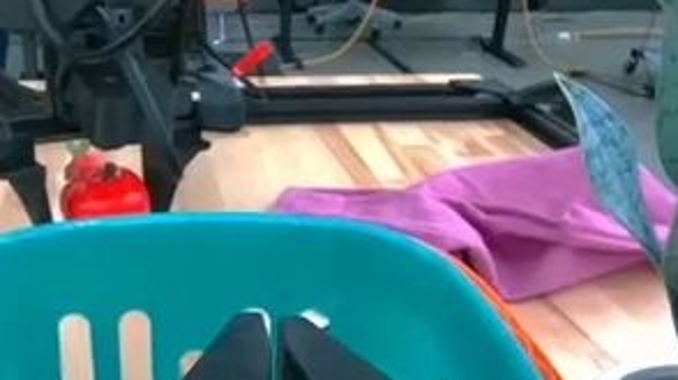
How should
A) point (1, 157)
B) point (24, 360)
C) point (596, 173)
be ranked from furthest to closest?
point (1, 157) > point (24, 360) > point (596, 173)

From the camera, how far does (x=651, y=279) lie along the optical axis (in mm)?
514

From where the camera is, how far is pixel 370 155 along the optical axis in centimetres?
70.4

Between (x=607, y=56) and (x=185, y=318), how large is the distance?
4.852m

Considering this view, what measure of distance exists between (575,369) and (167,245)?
233mm

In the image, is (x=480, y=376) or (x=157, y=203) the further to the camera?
(x=157, y=203)

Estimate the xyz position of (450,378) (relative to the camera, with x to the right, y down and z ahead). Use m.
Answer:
(0.043, 0.075, 0.307)

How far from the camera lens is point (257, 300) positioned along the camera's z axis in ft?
1.063

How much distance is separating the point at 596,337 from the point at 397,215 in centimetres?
14.5

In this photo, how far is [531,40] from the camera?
4.794 meters

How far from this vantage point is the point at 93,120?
38.5 cm

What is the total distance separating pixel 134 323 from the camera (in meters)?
0.317

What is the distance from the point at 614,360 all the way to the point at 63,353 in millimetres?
290

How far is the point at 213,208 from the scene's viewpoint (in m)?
0.570

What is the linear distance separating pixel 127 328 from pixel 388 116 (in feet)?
1.730

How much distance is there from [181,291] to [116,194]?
0.164m

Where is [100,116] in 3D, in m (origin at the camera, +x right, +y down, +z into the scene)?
(-0.125, -0.039, 0.382)

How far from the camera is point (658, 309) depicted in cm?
48.2

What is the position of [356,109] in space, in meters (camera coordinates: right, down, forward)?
(0.014, -0.083, 0.799)

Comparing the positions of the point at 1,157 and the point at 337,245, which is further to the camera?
the point at 1,157

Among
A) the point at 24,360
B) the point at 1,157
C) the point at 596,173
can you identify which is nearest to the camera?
the point at 596,173

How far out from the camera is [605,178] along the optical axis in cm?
24.0

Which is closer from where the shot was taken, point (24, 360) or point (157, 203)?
point (24, 360)
